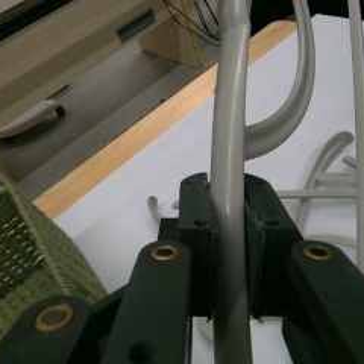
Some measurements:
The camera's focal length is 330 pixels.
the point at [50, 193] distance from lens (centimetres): 54.3
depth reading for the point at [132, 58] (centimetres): 215.4
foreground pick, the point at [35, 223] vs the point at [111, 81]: point at [35, 223]
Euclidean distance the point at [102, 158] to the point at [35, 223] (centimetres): 26.4
